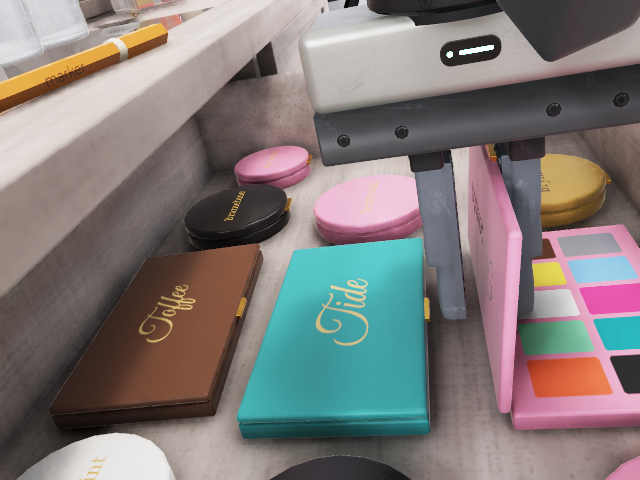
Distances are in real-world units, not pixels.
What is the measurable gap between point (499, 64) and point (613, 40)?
0.112 feet

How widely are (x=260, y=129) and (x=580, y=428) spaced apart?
0.36m

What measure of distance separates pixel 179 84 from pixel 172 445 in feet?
0.53

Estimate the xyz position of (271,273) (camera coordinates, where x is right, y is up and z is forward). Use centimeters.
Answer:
(-2.9, -2.0, 34.3)

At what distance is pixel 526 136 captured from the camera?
0.20 metres

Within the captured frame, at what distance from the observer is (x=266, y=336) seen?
0.878 feet

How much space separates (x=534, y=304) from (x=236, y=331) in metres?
0.14

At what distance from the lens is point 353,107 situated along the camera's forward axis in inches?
7.89

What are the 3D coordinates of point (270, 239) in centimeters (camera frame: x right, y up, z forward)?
(-3.3, 0.0, 38.2)

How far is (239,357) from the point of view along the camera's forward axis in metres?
0.28

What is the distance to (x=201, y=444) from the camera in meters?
0.23

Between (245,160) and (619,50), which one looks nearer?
(619,50)

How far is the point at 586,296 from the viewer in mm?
256

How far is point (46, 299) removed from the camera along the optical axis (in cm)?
29.0

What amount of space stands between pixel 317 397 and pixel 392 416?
3.1cm

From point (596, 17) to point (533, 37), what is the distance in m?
0.01

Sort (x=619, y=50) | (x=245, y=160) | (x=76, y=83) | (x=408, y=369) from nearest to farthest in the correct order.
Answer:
(x=619, y=50) → (x=408, y=369) → (x=76, y=83) → (x=245, y=160)

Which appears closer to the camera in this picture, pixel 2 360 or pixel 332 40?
pixel 332 40

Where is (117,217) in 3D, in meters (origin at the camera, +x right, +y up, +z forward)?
(-0.127, 0.014, 0.361)

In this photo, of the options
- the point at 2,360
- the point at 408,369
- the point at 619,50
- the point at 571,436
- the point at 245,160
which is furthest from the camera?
the point at 245,160

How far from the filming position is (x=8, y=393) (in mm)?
260

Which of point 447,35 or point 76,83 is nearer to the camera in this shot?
point 447,35

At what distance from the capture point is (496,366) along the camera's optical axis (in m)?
0.21
